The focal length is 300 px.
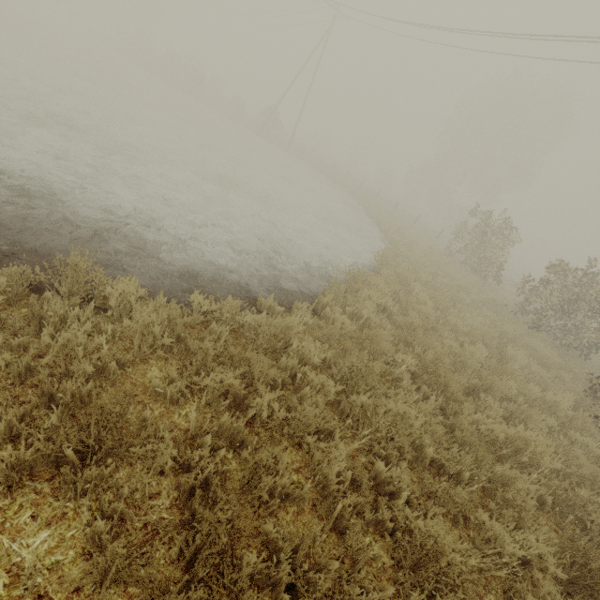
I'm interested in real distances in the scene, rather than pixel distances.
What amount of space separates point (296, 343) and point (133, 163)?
8173mm

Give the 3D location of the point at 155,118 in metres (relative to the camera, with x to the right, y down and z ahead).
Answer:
(-7.69, -9.63, 15.92)

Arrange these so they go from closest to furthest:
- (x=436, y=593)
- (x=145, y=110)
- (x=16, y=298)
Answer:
(x=436, y=593) < (x=16, y=298) < (x=145, y=110)

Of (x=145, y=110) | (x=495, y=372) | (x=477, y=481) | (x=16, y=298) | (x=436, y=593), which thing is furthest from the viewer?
(x=145, y=110)

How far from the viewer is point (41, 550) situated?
76.2 inches

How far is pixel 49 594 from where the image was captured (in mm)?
1810

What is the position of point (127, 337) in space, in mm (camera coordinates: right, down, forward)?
(-2038, 450, 3555)

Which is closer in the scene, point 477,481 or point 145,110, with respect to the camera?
point 477,481

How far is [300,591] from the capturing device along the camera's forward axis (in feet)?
7.23

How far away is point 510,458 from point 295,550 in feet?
13.0

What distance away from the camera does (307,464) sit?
3213 mm

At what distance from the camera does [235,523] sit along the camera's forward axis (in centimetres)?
220

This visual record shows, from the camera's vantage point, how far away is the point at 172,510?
95.0 inches

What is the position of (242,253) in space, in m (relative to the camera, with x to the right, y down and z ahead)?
(-1.35, -1.09, 7.02)

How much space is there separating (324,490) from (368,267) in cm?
836

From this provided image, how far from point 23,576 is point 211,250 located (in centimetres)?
541

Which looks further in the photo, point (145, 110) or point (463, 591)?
point (145, 110)

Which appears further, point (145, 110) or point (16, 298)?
point (145, 110)

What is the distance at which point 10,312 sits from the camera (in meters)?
3.16

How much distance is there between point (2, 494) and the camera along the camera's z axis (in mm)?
2059
